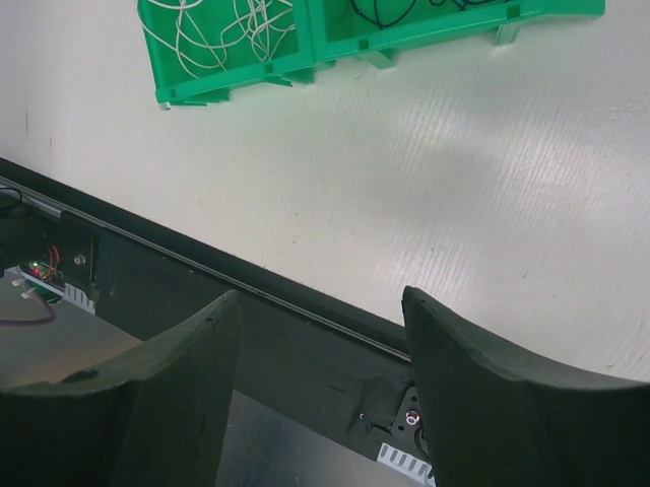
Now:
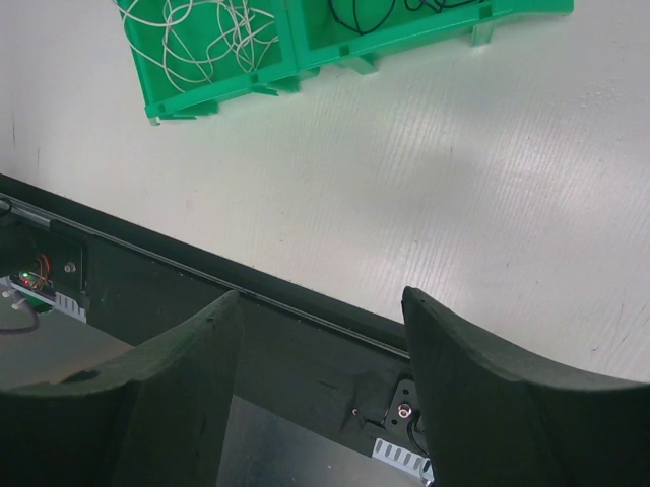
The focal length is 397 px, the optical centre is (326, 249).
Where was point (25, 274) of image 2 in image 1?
[35, 264]
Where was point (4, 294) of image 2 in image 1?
[14, 283]
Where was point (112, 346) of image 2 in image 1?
[119, 339]
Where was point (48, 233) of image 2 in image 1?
[59, 225]
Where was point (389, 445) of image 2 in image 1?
[395, 451]
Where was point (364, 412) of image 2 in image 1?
[370, 417]
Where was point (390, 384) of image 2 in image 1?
[398, 389]
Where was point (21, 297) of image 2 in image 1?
[31, 286]
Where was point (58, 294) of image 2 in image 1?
[67, 285]
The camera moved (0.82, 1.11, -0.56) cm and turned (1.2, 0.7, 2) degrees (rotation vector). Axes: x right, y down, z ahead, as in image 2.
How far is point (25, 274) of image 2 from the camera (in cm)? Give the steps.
Match in image 1: (35, 264)
Lens distortion: small
With the camera's turn undone = (35, 264) rotated by (-1.2, -0.7, -2) degrees = (28, 283)
Shift in y = 283 − 274 = 9 px, too small to triangulate
Estimated depth ≈ 55.1 cm
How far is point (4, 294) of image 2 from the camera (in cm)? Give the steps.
Match in image 1: (14, 283)
Lens distortion: small
With the camera's turn undone = (14, 283) rotated by (-1.2, -0.7, -2) degrees = (7, 303)
Shift in y = 303 − 294 = 9 px, too small to triangulate
Estimated depth ≈ 56.7 cm
